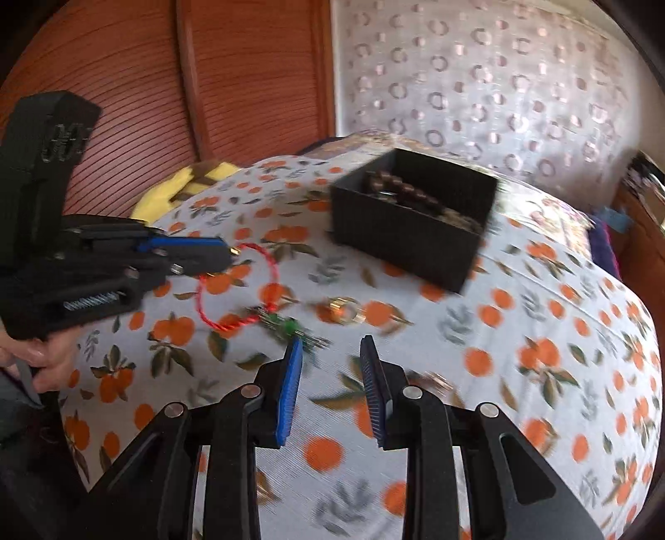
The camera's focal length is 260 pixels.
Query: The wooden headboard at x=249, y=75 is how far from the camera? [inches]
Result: ~27.9 inches
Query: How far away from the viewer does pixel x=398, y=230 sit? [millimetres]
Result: ~180 millimetres
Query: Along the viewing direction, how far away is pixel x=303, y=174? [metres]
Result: ~0.348 metres
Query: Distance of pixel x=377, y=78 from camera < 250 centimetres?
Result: Yes
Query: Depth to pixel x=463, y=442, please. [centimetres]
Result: ~6.2 centimetres
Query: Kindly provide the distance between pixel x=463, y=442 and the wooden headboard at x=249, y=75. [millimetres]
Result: ~1114 millimetres
